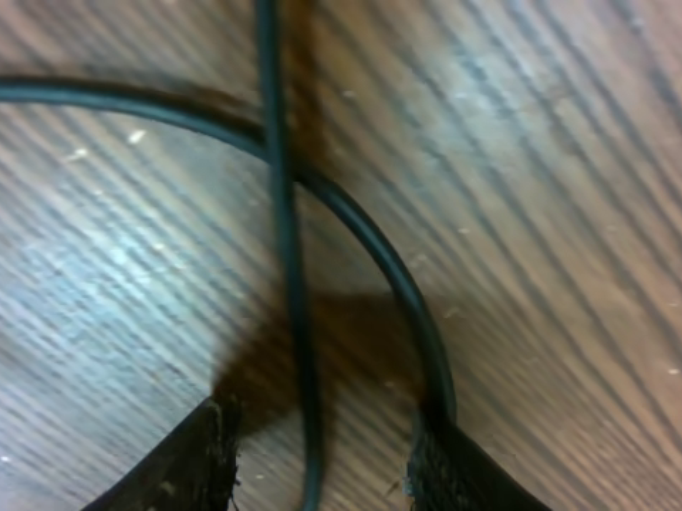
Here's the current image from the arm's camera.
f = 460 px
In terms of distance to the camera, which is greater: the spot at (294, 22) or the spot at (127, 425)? Comparing the spot at (294, 22) with the spot at (127, 425), the object at greater depth is the spot at (127, 425).
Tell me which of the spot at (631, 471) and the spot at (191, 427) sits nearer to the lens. Between the spot at (631, 471) and the spot at (191, 427), the one that comes first in depth is the spot at (191, 427).
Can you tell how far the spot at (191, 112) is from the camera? The spot at (191, 112) lies at roughly 7.5 centimeters from the camera.
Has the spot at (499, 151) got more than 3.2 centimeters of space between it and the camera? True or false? true
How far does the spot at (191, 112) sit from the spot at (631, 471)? From the spot at (631, 471) to the spot at (191, 112) it is 11.9 centimeters.
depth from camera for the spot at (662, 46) Measured from the camera, the spot at (662, 46) is 7.3 centimeters away.
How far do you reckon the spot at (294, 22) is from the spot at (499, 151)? From the spot at (294, 22) to the spot at (499, 151) it is 3.9 centimeters.
